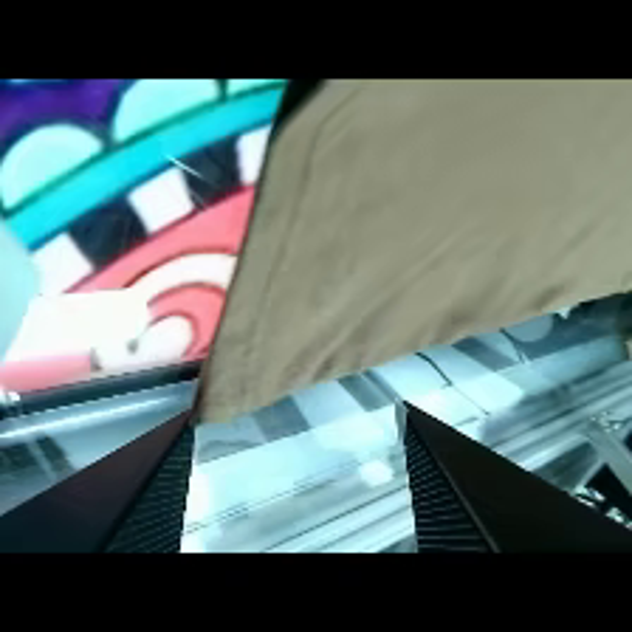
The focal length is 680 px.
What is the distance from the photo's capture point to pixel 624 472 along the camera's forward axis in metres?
0.565

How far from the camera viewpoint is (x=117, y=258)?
172 mm

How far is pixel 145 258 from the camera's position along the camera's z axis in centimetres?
17.7

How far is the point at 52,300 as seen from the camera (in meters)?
0.168

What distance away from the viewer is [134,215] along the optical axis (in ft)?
0.546

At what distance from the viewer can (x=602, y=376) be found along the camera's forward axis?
20.18 inches

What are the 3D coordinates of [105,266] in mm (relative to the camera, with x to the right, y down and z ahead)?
(-48, -15, 171)

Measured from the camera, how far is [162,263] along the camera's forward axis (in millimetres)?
182

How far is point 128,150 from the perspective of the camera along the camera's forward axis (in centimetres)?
15.4

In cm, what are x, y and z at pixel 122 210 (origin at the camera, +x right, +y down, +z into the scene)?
(-4.2, -2.8, 16.4)

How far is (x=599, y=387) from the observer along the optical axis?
0.531 meters
